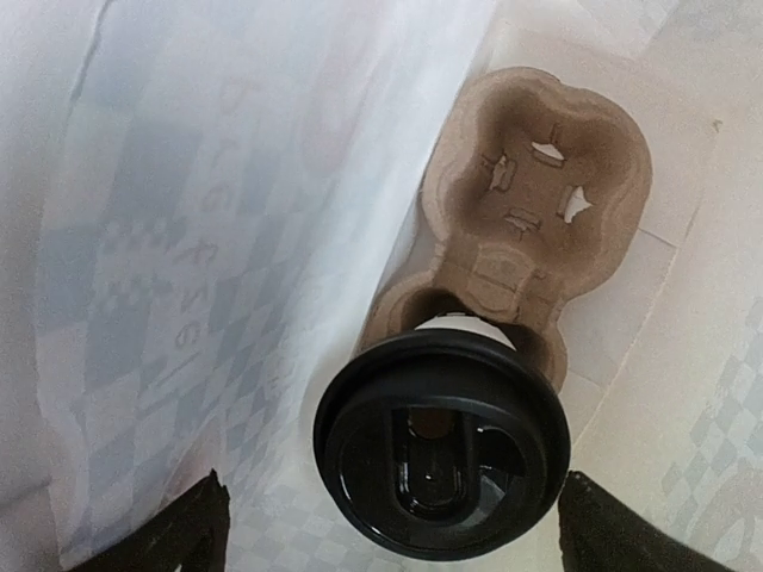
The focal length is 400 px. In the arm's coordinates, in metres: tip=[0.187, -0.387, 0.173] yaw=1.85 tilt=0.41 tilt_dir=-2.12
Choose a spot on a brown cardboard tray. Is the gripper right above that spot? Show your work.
Brown cardboard tray: pixel (543, 167)
Where the gripper would land: (416, 454)
Error right in the image ≈ 0.045 m
Error up in the image ≈ 0.105 m
Image right, in the arm's axes = (cos(yaw), sin(yaw)) = (cos(1.85), sin(1.85)) = (-0.276, 0.961)
Image up, in the arm's axes = (-sin(yaw), cos(yaw)) = (-0.961, -0.276)
Move = error right × image right + error up × image up = 0.045 × (-0.276, 0.961) + 0.105 × (-0.961, -0.276) = (-0.113, 0.014) m
Goal = tip + move = (0.187, -0.387) + (-0.113, 0.014) = (0.074, -0.373) m
Length of the move = √((-0.113)² + 0.014²) = 0.114 m
Lined up (within 0.02 m)? 0.114 ≥ 0.02, so no
